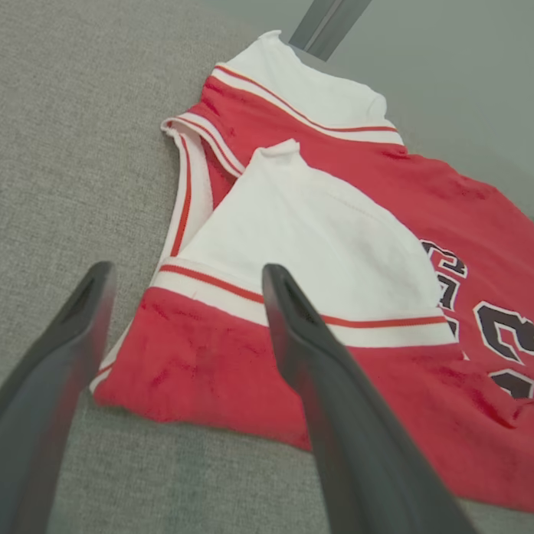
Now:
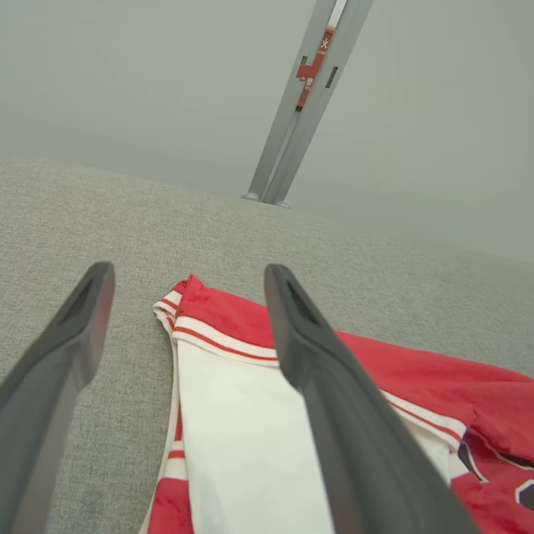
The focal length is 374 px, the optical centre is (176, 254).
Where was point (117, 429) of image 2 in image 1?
[112, 231]
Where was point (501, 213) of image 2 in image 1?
out of view
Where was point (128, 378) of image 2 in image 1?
[130, 186]
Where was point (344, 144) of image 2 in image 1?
[411, 9]
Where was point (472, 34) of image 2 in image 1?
out of view
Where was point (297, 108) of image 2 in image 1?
out of view
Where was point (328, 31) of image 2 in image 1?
out of view
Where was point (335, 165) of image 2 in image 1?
[391, 35]
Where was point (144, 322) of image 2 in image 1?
[155, 135]
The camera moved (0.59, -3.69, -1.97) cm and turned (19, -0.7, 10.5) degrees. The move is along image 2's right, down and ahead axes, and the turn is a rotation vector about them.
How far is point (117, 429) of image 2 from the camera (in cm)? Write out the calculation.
Same point in image 1: (112, 231)
Lens distortion: small
Corrected for the turn = (112, 231) rotated by (-19, 0.7, -10.5) degrees = (123, 369)
Disparity in y = 369 - 429 = -60 px
Pixels from centre = 369 - 254 = 115 px
Depth = (focal length * move down - pixels from centre * move ahead) / disparity = (374 * (-3.69) - 115 * (-1.97)) / (-60) = (-1380.06 - (-226.55)) / (-60) = -1153.51 / (-60) = 19.2 cm
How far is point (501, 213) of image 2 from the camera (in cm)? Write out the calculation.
Same point in image 1: out of view, so can't triangulate
Depth ≈ 76.2 cm
